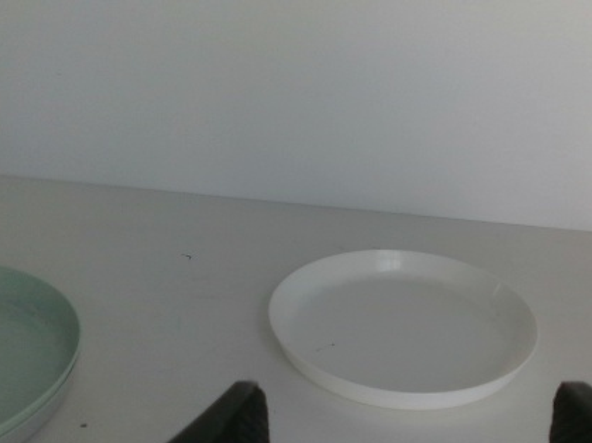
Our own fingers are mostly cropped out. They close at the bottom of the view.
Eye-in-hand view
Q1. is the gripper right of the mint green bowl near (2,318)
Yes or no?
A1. yes

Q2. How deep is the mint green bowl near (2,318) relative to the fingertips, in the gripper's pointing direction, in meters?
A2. 0.286

